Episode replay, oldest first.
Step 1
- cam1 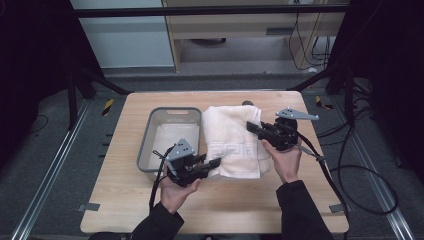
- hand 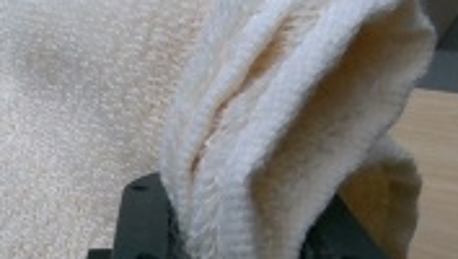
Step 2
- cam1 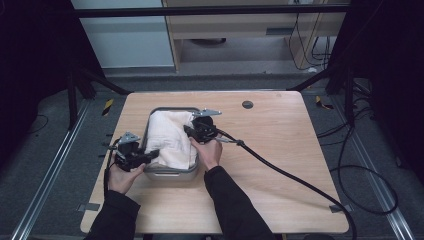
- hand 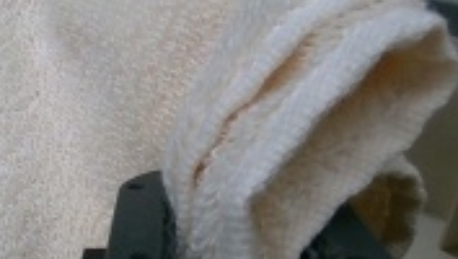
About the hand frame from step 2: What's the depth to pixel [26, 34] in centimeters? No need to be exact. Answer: Depth: 14 cm.
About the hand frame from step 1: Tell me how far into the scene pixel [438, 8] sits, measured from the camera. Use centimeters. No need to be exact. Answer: It's 162 cm away.
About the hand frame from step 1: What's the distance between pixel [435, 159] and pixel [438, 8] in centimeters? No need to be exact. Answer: About 132 cm apart.
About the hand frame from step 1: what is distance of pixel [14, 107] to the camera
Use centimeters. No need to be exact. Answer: 12 cm from the camera.
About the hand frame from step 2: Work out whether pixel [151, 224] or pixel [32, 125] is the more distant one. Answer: Pixel [32, 125].
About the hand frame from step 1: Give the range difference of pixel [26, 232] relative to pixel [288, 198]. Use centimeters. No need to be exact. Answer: About 3 cm further away.
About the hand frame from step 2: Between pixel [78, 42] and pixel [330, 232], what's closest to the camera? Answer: It's pixel [330, 232].
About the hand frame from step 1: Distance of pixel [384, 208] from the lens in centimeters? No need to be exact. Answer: Depth: 10 cm.
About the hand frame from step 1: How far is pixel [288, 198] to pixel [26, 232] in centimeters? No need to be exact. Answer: I'd say 6 cm.
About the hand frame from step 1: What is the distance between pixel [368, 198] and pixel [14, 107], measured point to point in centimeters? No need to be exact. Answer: roughly 8 cm
